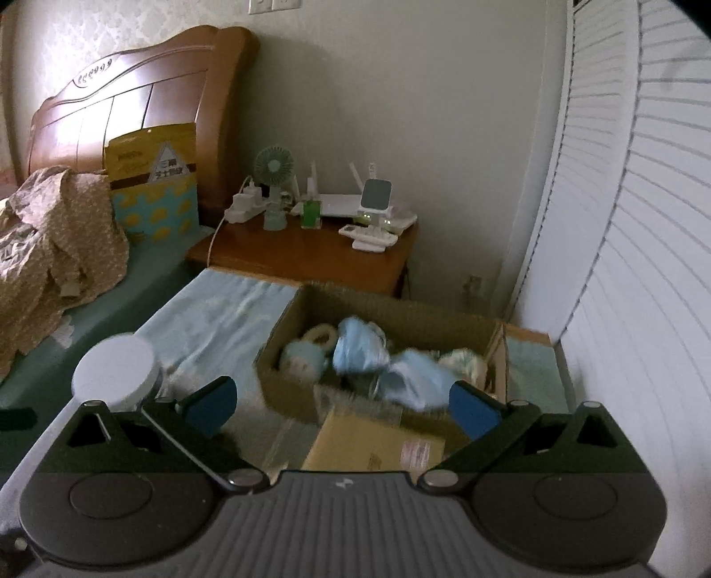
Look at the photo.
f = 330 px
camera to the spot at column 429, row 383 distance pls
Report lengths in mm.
268 mm.
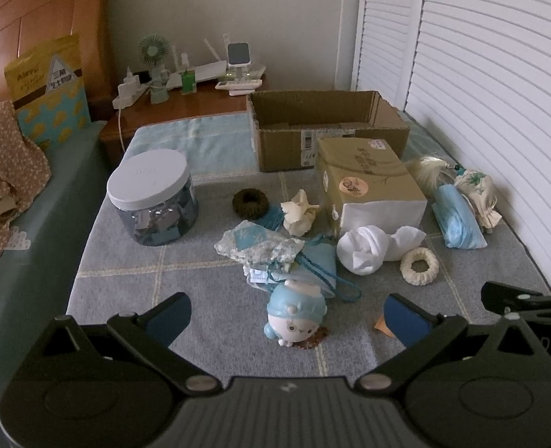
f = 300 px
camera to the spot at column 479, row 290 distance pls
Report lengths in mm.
258 mm.
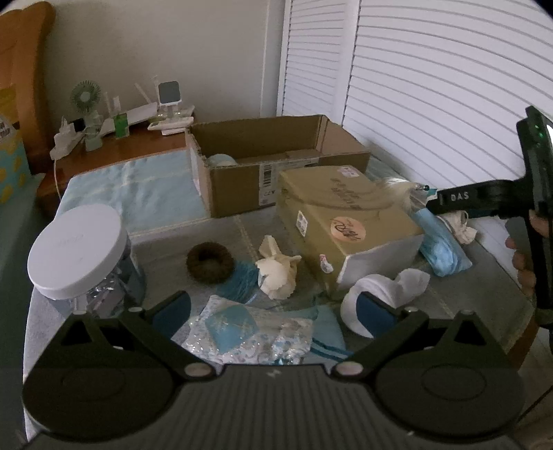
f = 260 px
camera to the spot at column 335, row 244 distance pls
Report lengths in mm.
191 mm.
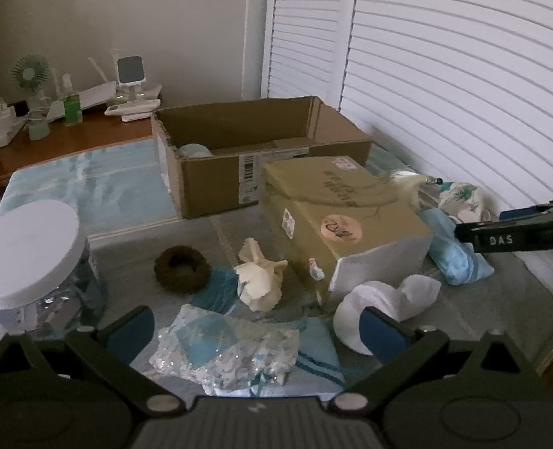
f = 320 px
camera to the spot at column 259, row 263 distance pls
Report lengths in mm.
228 mm.
